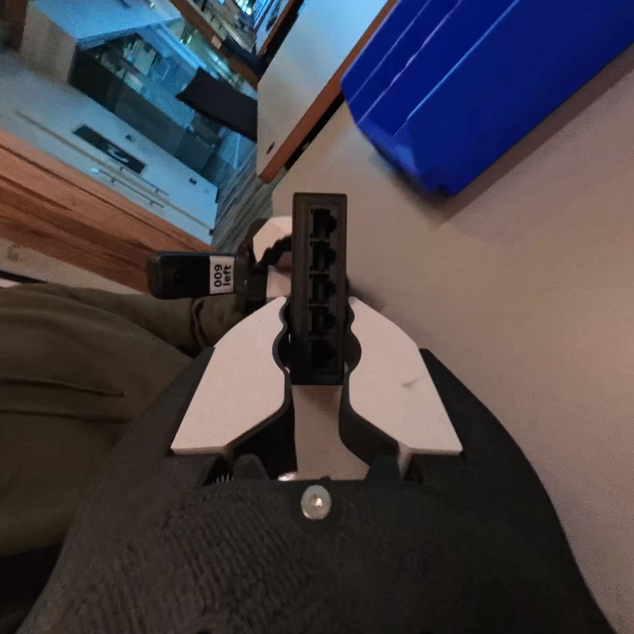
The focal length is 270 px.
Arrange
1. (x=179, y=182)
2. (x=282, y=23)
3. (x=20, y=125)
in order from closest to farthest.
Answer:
(x=282, y=23) < (x=20, y=125) < (x=179, y=182)

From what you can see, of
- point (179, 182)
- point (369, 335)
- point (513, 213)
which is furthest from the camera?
point (179, 182)

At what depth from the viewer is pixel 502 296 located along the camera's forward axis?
0.20m

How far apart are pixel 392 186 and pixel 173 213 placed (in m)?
4.49

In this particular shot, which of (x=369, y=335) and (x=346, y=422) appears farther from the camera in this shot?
(x=369, y=335)

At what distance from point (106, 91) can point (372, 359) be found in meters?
6.25

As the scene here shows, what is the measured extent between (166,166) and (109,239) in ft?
16.09

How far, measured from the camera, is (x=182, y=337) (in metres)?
0.45

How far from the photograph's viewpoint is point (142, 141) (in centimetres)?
439.7

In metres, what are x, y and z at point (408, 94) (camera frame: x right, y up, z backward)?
(0.122, 0.297, -0.356)

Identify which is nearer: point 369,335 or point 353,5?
point 369,335

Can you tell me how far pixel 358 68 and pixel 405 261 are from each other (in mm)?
259

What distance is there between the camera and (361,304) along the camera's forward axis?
0.12 m

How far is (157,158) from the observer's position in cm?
442.8

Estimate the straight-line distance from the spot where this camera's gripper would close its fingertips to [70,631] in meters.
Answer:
0.12

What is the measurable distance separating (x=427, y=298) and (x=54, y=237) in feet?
2.89

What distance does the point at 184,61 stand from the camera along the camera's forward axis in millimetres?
4657

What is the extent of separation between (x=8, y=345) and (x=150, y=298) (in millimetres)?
187

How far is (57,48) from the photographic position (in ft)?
11.80

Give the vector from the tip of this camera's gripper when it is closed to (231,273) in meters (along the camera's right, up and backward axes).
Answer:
(-0.094, 0.040, -0.147)

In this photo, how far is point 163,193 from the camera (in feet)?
13.34

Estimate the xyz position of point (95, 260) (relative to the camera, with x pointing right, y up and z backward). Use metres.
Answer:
(-0.605, 0.154, -0.726)

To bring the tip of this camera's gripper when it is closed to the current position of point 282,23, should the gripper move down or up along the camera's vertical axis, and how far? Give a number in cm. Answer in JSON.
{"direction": "up", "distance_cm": 229.3}

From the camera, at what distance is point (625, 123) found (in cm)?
18.9

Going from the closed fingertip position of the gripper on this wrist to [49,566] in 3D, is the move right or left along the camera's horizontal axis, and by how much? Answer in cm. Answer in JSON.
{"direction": "left", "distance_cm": 23.9}

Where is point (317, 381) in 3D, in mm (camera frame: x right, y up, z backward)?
(0, -28, -118)

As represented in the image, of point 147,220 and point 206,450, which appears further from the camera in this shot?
point 147,220
